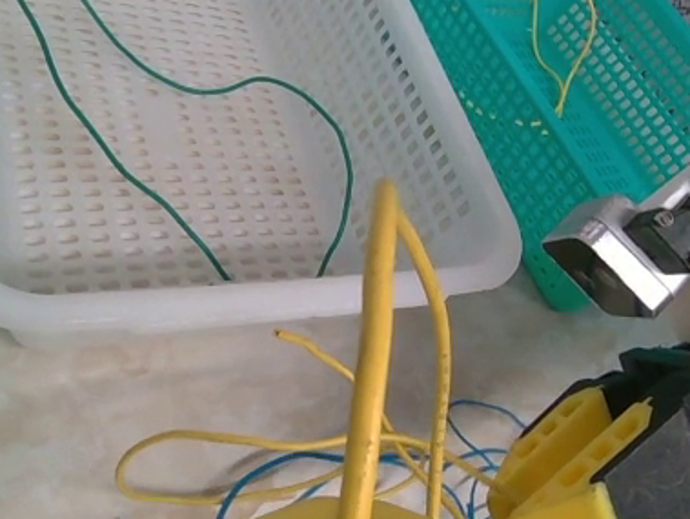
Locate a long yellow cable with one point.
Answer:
[361, 432]

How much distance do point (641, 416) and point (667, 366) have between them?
0.108 ft

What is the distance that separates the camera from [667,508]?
214 millimetres

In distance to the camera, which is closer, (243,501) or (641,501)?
(641,501)

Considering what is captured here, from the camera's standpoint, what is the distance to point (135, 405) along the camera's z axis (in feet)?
1.106

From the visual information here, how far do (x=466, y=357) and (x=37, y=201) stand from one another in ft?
0.860

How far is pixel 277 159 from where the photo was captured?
45.6cm

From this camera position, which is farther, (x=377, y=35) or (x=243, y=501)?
(x=377, y=35)

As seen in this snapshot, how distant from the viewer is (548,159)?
1.478 ft

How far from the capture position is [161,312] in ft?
0.823

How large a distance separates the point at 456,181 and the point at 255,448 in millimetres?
172

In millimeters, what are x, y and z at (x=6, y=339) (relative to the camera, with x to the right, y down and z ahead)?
(-156, 37, 327)

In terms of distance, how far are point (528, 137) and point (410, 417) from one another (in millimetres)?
194

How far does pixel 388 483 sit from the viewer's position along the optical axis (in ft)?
1.226

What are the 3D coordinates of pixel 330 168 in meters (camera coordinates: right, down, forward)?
(-0.009, -0.057, 0.453)

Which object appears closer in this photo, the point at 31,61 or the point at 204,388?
the point at 204,388

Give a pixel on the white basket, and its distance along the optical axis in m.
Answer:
(224,308), 0.263 m

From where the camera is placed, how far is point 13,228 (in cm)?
35.0

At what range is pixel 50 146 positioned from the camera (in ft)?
1.262
